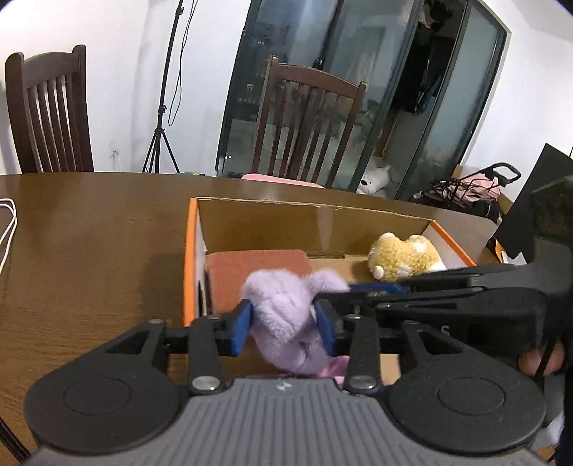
Question: Which is closer to where the photo was taken from, the surface at (490,243) or the surface at (413,161)? Answer in a sentence.
Answer: I'd say the surface at (490,243).

Question: Is the surface at (442,257) more in the foreground than the surface at (484,107)? True or false?
Answer: True

Question: Distance of the surface at (494,116) from the lens (m)? Roughly is fine. Answer in a sentence.
Answer: I'd say 1.9 m.

Question: what is distance between the surface at (413,161) and the surface at (442,257)
(in m) Roughly is fine. Answer in a sentence.
Answer: The distance is about 2.3 m.

Question: the surface at (185,228) further from lens than the surface at (481,174)
True or false?
Answer: False

